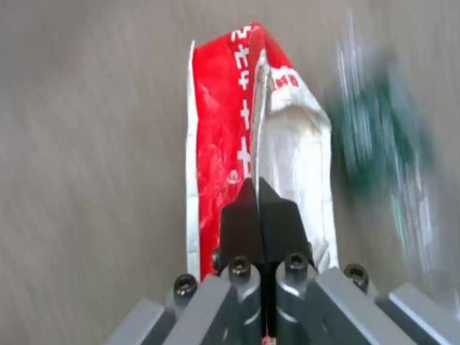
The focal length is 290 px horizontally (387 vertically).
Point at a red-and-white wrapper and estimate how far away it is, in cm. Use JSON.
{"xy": [258, 123], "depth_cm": 14.3}
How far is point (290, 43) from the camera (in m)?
0.284
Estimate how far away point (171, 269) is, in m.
0.203
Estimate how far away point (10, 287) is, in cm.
19.9
